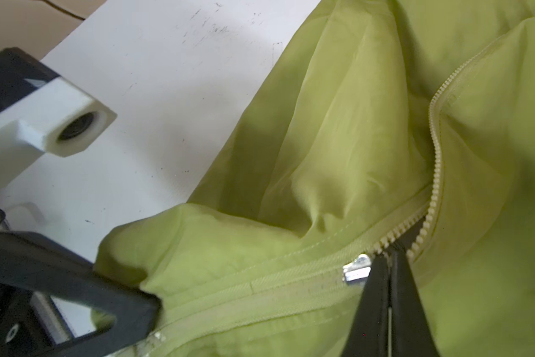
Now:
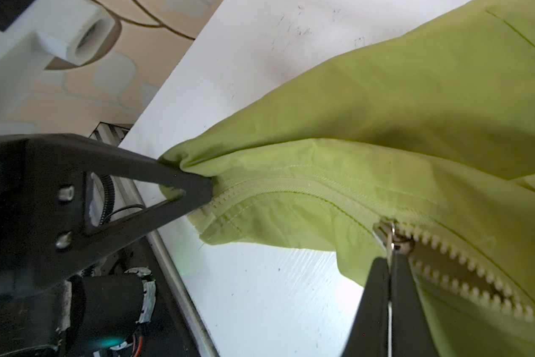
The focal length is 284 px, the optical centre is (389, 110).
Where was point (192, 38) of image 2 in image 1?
[80, 18]
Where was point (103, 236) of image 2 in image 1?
moved
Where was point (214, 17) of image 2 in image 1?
out of view
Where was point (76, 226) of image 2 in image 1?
moved
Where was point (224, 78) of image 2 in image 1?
[122, 66]
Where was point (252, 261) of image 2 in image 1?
hidden
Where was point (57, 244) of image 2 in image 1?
out of view
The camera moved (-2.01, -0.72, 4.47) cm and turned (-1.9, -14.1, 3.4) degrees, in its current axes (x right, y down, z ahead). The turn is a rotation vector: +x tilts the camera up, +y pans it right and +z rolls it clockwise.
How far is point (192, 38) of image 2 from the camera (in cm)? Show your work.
Match in image 1: (80, 18)
Lens distortion: small, but non-square pixels can throw off triangulation
Estimated depth ≈ 51.9 cm
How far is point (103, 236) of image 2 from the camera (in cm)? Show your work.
Match in image 1: it moved, so can't triangulate
Estimated depth ≈ 15.7 cm
